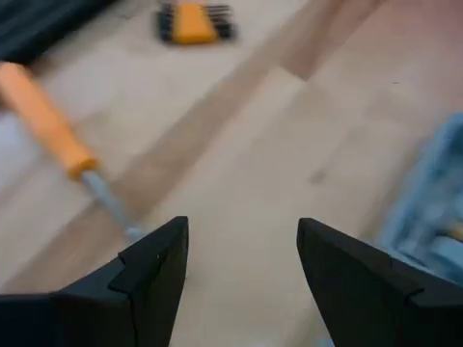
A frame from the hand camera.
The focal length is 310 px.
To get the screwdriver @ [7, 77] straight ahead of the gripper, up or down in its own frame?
Up

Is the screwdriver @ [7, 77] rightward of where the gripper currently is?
Nope

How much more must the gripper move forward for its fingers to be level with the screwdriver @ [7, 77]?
~10.2 cm

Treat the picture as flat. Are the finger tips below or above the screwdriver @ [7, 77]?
Below

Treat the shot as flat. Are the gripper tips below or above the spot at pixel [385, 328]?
Above

